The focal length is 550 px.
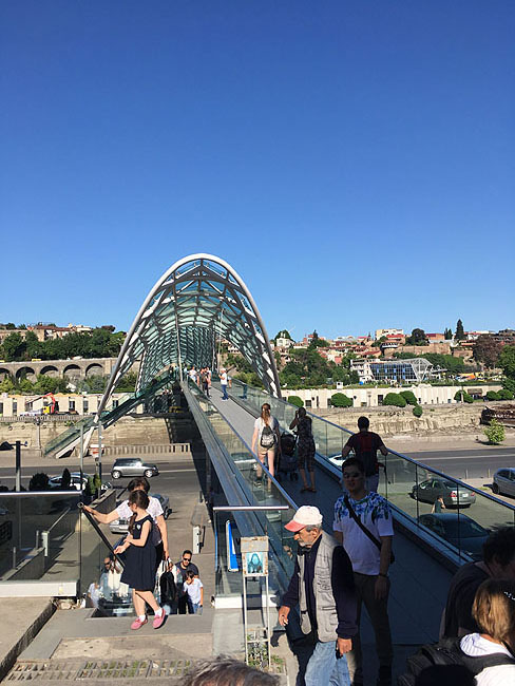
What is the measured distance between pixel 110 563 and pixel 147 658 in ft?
8.90

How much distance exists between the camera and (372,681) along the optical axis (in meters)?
4.26

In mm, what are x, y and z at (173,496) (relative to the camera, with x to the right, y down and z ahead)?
(-3835, 7019, 25156)

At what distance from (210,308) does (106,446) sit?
44.9ft

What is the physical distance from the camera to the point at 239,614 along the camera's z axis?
5.16 meters

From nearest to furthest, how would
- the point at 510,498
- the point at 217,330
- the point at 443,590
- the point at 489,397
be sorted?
1. the point at 443,590
2. the point at 510,498
3. the point at 217,330
4. the point at 489,397

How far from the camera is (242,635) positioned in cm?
475

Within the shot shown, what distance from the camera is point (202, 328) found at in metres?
62.4

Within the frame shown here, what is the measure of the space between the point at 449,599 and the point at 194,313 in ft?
149

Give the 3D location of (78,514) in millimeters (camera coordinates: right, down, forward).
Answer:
(-2294, 2200, 7059)

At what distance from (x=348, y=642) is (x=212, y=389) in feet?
87.4

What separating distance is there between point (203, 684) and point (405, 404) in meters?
67.5

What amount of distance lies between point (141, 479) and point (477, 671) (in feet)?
15.3

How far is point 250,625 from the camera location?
476 cm

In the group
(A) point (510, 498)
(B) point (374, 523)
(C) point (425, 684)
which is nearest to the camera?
(C) point (425, 684)

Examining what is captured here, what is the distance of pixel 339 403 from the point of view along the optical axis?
70812 millimetres

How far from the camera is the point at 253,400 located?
762 inches

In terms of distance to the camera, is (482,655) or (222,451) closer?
(482,655)

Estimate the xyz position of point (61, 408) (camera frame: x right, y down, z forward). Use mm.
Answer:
(-25613, 8630, 72000)

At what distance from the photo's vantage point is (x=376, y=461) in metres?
7.83

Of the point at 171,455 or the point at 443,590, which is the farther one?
the point at 171,455

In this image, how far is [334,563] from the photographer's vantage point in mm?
3725

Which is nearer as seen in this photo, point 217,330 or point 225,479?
point 225,479
